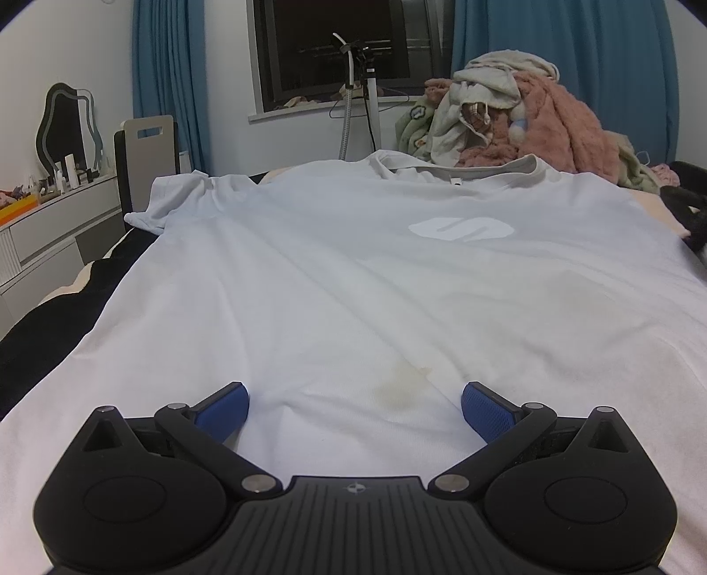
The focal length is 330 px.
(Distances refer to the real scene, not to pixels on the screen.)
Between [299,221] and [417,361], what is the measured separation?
0.198 metres

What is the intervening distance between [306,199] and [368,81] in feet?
3.287

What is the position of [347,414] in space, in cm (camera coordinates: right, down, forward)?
(-0.5, 4.4, 13.0)

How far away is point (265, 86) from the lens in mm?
1408

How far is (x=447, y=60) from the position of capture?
50.06 inches

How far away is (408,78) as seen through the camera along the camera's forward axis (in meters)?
1.365

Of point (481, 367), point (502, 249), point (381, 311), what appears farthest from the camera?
point (502, 249)

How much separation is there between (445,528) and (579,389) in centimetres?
11.2

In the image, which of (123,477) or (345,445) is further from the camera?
(345,445)

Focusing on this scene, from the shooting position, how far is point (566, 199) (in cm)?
36.8

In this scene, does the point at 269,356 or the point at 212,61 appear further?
the point at 212,61

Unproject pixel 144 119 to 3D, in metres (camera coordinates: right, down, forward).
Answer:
(-0.749, -0.657, 0.818)

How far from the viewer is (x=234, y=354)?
160mm

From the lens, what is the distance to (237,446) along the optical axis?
0.120 metres

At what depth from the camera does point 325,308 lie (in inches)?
7.22

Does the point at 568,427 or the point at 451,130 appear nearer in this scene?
the point at 568,427

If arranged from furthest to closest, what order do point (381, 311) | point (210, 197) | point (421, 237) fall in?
1. point (210, 197)
2. point (421, 237)
3. point (381, 311)

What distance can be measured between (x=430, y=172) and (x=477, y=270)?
10.91 inches

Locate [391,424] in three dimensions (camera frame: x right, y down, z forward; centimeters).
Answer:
(1.3, 4.6, 12.4)

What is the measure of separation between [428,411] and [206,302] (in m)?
0.150

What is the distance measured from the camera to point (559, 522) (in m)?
0.042

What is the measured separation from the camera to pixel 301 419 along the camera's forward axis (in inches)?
5.09

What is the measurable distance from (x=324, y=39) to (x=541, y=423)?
6.214ft
